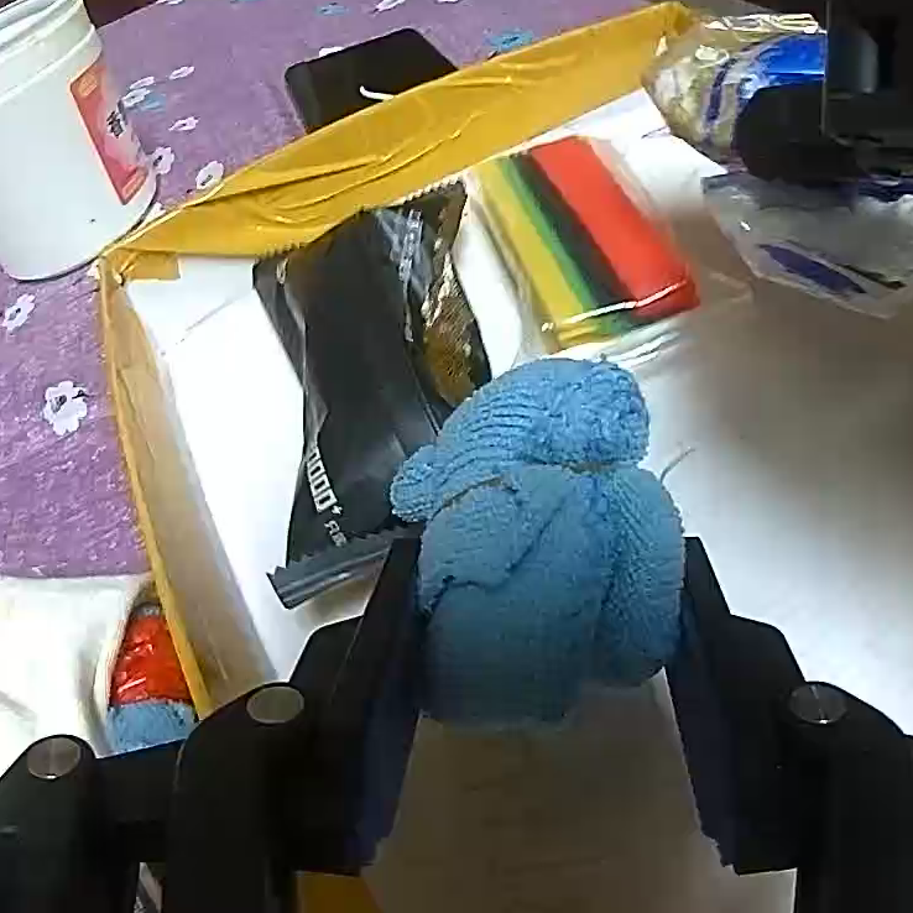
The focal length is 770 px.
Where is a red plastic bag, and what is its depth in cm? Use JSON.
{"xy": [145, 664], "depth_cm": 13.1}
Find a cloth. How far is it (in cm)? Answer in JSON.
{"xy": [551, 564], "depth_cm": 9.4}
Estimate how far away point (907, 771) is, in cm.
6.3
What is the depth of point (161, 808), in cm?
6.3
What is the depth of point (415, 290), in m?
0.183
